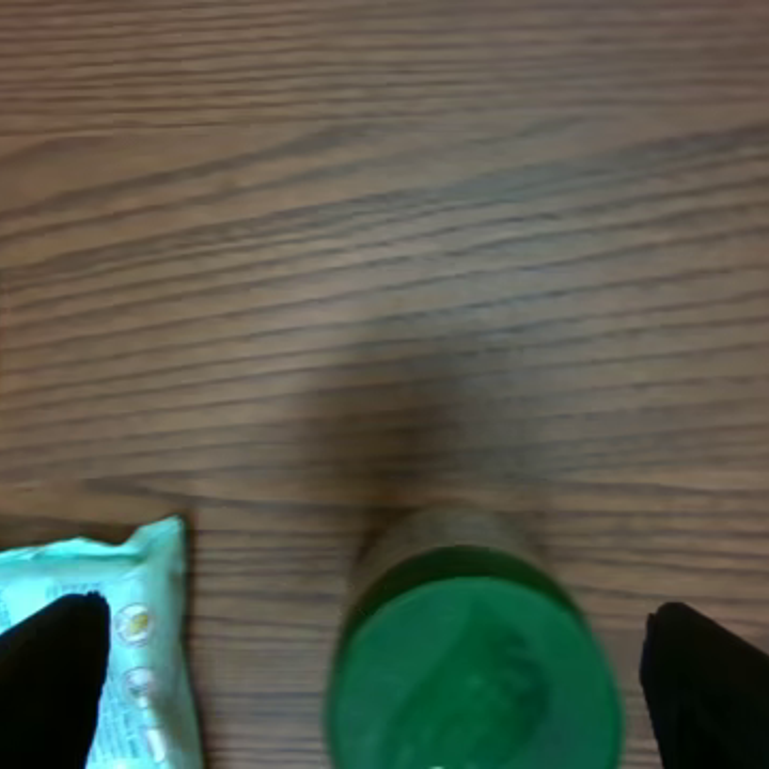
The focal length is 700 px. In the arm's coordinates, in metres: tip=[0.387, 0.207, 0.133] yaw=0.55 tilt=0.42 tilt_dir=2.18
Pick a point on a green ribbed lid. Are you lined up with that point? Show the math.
Green ribbed lid: pixel (475, 682)
Spot straight below the gripper: (391, 482)
Offset right in the picture ≈ 0.018 m
Offset up in the picture ≈ -0.025 m
Picture right, in the arm's axes = (cos(yaw), sin(yaw)) = (cos(0.55), sin(0.55)) = (0.853, 0.523)
Picture up, in the arm's axes = (-sin(yaw), cos(yaw)) = (-0.523, 0.853)
Move = offset right × picture right + offset up × picture up = 0.018 × (0.853, 0.523) + (-0.025) × (-0.523, 0.853) = (0.028, -0.012) m
Goal = tip + move = (0.387, 0.207) + (0.028, -0.012) = (0.415, 0.195) m
Length of the move = √(0.028² + (-0.012)²) = 0.030 m
Lined up (within 0.02 m)? 0.030 ≥ 0.02, so no
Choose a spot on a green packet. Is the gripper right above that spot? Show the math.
Green packet: pixel (9, 584)
Spot straight below the gripper: (391, 482)
Offset right in the picture ≈ -0.118 m
Offset up in the picture ≈ -0.030 m
Picture right, in the arm's axes = (cos(yaw), sin(yaw)) = (cos(0.55), sin(0.55)) = (0.853, 0.523)
Picture up, in the arm's axes = (-sin(yaw), cos(yaw)) = (-0.523, 0.853)
Move = offset right × picture right + offset up × picture up = -0.118 × (0.853, 0.523) + (-0.030) × (-0.523, 0.853) = (-0.085, -0.087) m
Goal = tip + move = (0.387, 0.207) + (-0.085, -0.087) = (0.302, 0.120) m
Length of the move = √((-0.085)² + (-0.087)²) = 0.122 m
Lined up (within 0.02 m)? 0.122 ≥ 0.02, so no
